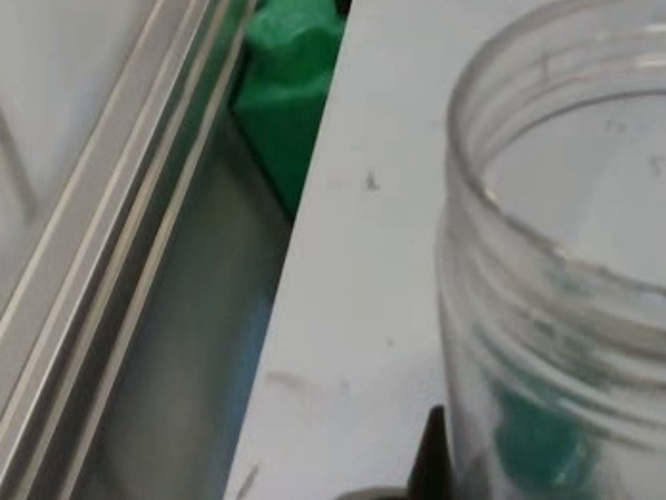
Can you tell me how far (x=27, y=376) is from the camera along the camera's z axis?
0.59m

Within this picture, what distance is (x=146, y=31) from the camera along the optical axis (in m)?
0.82

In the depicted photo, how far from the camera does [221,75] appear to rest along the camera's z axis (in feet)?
2.74

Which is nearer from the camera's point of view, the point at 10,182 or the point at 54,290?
the point at 54,290

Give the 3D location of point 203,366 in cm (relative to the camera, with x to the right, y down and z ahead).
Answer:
(-10.1, 9.2, 91.9)

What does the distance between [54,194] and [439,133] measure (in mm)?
252

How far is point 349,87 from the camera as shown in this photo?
2.172ft

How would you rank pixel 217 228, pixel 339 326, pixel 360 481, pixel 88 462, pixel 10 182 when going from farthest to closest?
1. pixel 217 228
2. pixel 10 182
3. pixel 88 462
4. pixel 339 326
5. pixel 360 481

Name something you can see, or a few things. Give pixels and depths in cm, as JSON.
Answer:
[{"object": "metal rail", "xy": [79, 274], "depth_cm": 63.9}]

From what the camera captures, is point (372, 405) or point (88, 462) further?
point (88, 462)

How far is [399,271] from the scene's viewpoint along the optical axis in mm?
540

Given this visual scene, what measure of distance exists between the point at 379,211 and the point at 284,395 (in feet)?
0.38

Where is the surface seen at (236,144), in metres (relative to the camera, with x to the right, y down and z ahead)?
(-0.084, -0.092, 1.014)

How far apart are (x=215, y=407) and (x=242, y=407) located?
0.04 m

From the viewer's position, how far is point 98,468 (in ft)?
2.49

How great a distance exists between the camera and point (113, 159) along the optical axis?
0.72 metres

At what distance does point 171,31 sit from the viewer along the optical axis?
815mm

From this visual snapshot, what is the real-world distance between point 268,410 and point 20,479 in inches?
5.33
